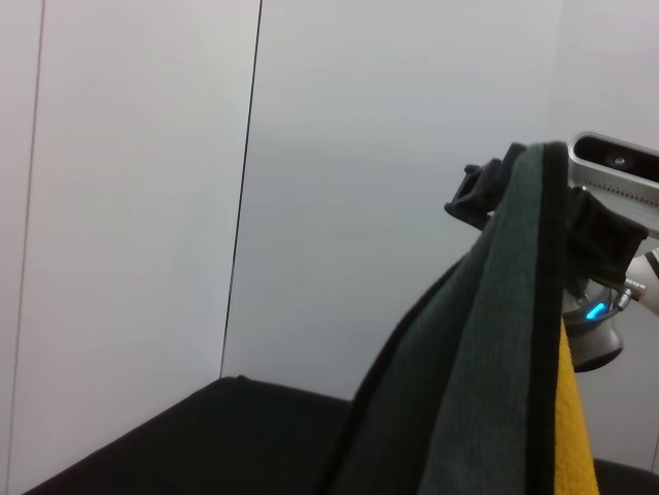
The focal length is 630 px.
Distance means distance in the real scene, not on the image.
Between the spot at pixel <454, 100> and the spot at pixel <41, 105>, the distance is 50.2 cm.
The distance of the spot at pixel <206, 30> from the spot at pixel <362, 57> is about 21.2 cm.
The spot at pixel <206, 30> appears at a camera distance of 72.4 cm.
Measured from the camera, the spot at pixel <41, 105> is 50.6 cm away.
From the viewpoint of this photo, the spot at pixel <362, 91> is 82.9 cm away.
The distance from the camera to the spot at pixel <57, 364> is 57.0 cm.
